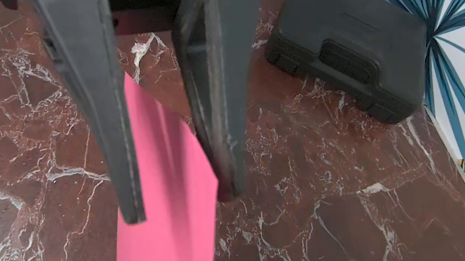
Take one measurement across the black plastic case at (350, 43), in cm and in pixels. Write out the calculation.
Real size ≈ 23.1 cm
Opposite edges: (282, 8), (423, 81)
Size in the image = √((423 - 282)² + (81 - 8)²) = 159 px
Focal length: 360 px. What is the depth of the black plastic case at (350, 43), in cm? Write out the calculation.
Depth = focal length · real size / size in the image = 360 · 23.1 / 159 = 52.3 cm
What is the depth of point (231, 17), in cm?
10.8
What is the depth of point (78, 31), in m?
0.096
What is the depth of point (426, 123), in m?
0.582
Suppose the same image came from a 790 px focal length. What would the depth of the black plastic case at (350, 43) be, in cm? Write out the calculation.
Depth = focal length · real size / size in the image = 790 · 23.1 / 159 = 114.8 cm
